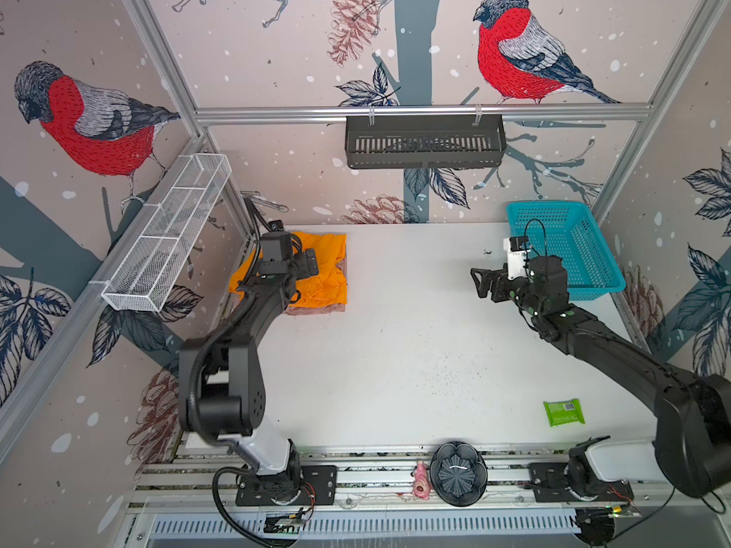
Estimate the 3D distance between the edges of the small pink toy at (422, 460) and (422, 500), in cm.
7.0
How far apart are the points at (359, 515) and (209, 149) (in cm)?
97.0
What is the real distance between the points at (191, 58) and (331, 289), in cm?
66.6
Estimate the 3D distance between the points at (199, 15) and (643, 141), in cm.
114.4
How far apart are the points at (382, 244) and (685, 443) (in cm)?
92.3
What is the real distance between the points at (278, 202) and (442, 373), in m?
0.757
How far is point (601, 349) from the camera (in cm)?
55.2
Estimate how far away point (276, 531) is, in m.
0.722
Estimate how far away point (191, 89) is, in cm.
90.3
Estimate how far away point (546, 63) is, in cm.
88.0
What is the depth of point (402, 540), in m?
0.686
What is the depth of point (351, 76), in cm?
89.9
